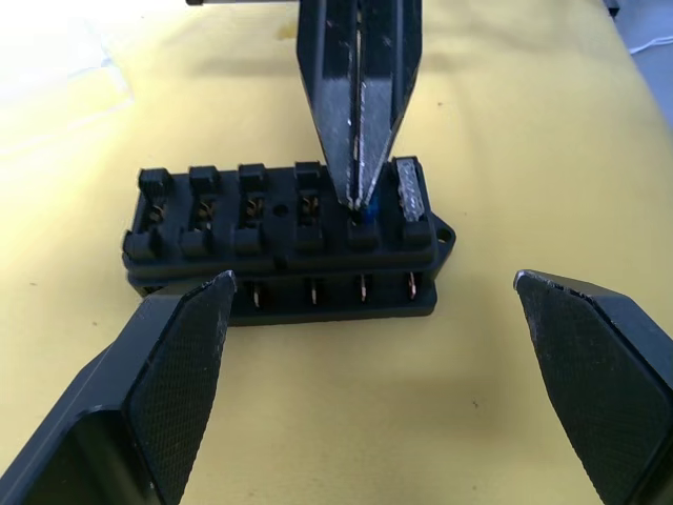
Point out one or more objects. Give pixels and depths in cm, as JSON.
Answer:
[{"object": "grey fuse", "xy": [410, 194], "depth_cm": 11.2}, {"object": "blue fuse", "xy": [365, 216], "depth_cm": 10.9}]

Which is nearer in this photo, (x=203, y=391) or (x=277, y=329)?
(x=203, y=391)

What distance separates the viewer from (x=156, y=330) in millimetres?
66

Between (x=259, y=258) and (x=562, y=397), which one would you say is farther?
(x=259, y=258)

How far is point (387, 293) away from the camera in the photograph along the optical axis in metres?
0.122

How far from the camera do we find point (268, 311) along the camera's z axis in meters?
0.121

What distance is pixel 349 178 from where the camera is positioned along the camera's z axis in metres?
0.104

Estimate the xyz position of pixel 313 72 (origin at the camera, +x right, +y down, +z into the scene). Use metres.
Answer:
(-0.005, -0.044, 0.101)

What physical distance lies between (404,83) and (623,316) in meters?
0.068

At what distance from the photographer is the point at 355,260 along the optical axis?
10.9 cm

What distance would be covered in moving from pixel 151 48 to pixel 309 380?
18.3cm

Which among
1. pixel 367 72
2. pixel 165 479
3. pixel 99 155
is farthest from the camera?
pixel 99 155

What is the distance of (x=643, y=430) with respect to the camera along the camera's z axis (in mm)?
60

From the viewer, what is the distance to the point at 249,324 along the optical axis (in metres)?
0.125

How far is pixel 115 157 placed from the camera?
0.542 ft

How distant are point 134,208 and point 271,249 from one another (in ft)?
0.236

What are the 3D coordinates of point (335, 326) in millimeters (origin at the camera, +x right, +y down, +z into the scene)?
(0, 24, 125)
